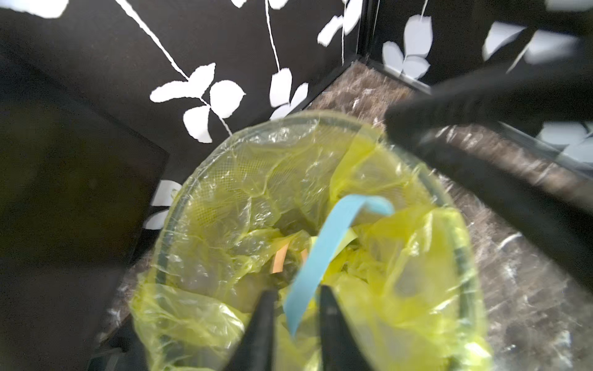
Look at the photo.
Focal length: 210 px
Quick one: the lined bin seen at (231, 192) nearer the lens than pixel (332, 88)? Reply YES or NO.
YES.
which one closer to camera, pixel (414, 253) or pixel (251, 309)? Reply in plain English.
Pixel (414, 253) is nearer the lens.
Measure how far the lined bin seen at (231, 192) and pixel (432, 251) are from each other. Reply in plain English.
Just about 19.6 cm.
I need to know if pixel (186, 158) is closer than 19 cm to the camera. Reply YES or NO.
NO.
